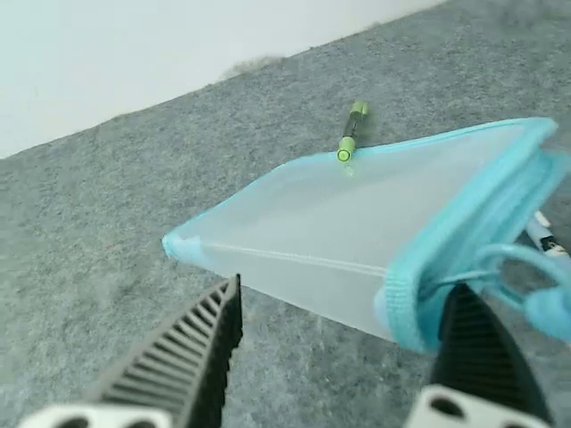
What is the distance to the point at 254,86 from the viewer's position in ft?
1.423

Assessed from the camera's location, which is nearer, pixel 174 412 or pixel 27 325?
pixel 174 412

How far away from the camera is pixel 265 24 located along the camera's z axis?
42.6 cm

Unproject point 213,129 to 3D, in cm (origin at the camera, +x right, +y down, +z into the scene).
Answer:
(-7.1, -8.6, 40.1)

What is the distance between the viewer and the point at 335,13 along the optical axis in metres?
0.438

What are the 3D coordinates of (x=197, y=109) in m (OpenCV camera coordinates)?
(-0.093, -0.114, 0.430)

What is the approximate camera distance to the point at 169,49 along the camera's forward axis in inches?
16.47

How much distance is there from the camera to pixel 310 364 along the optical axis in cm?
23.3

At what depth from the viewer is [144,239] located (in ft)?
1.068

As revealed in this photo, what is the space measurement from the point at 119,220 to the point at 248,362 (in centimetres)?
18.0

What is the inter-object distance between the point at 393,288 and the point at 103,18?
0.396m

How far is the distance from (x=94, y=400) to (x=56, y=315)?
0.261 m

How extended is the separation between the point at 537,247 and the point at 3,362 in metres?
0.362

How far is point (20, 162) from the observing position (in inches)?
17.20

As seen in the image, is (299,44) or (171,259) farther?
(299,44)

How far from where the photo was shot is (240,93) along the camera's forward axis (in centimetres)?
43.2

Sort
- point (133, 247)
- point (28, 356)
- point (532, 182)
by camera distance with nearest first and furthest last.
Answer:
point (532, 182) < point (28, 356) < point (133, 247)

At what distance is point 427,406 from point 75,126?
474 mm

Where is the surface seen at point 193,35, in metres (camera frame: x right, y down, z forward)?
(-0.094, -0.185, 0.415)

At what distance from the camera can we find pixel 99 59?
0.406m

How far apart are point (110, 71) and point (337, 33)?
24.9 centimetres

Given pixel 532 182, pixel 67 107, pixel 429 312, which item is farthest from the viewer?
pixel 67 107

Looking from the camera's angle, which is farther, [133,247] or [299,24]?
[299,24]
